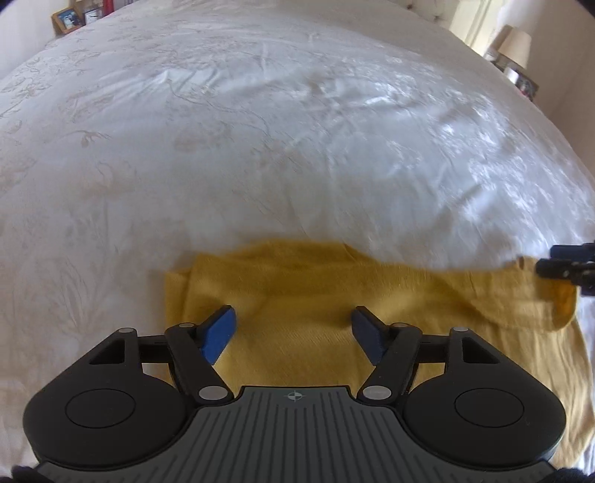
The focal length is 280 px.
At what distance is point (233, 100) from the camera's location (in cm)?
26.8

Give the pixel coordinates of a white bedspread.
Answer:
[260, 148]

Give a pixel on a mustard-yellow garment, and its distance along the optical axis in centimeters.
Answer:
[315, 308], 15.6 centimeters

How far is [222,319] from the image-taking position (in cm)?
11.6

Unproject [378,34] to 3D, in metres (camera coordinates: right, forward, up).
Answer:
(0.257, 0.621, 0.639)

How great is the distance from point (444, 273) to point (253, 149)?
18.4 centimetres

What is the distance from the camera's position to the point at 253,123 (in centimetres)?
24.5

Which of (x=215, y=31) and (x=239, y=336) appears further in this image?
(x=215, y=31)

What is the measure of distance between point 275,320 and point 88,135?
0.258 metres

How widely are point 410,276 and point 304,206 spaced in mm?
89

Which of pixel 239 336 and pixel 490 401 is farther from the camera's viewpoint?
pixel 239 336

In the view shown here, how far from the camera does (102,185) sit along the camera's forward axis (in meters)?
0.177

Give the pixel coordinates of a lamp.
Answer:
(515,46)

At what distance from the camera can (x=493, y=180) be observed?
281 millimetres

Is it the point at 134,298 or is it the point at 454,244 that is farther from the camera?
the point at 454,244

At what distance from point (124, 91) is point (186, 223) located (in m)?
0.241

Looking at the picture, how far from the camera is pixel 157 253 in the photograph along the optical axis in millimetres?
159

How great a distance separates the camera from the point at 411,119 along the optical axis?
313 mm

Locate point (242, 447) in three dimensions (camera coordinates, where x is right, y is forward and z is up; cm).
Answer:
(-1.0, 4.4, -4.0)

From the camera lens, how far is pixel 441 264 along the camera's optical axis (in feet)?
0.639
